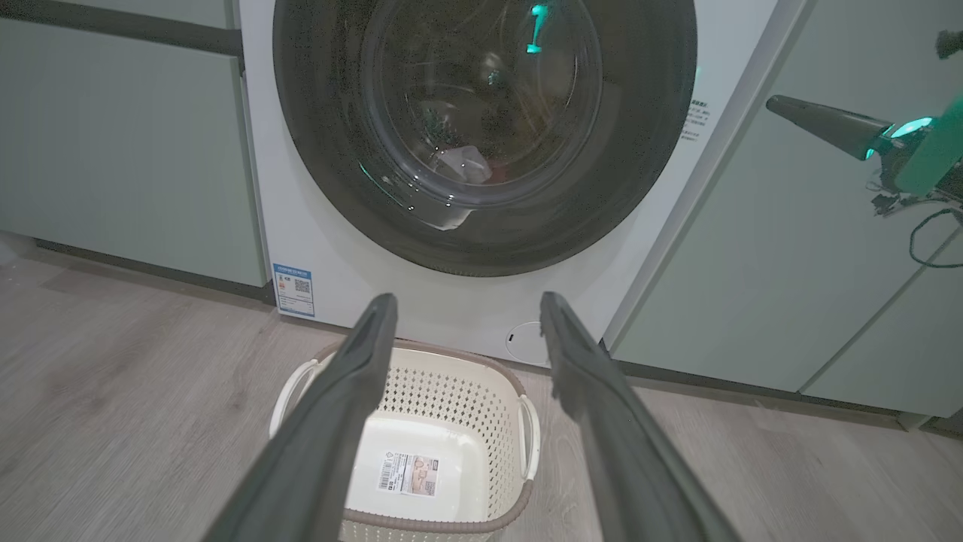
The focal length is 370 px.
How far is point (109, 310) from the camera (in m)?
0.689
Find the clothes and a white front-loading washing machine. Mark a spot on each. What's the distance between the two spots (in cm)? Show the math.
Clothes: pixel (465, 162), depth ≈ 54.1 cm
White front-loading washing machine: pixel (332, 272), depth ≈ 63.5 cm
Gap across the image ≈ 28.4 cm
Depth gap = 63.5 - 54.1 = 9.4 cm
Distance = √(gap across the image² + depth gap²) = √(28.4² + 9.4²) = 29.9 cm
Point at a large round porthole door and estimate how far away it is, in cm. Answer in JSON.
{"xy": [481, 127], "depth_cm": 50.9}
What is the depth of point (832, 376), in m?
0.699
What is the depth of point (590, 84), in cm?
43.8
